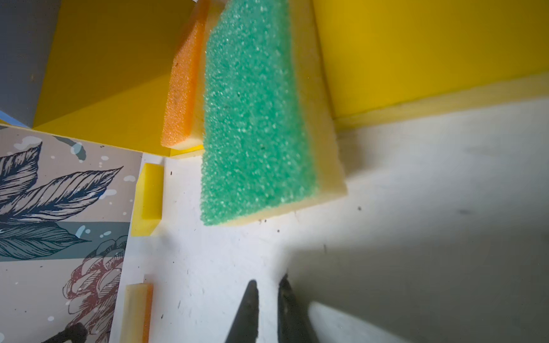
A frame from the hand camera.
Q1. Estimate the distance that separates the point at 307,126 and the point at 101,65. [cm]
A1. Roughly 26 cm in a straight line.

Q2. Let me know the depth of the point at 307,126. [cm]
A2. The depth is 7 cm.

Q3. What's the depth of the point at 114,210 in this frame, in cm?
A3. I'd say 56 cm.

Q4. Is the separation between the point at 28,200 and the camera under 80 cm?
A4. Yes.

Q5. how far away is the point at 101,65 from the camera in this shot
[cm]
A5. 22 cm from the camera.

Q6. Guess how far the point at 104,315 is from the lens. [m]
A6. About 0.55 m from the camera.

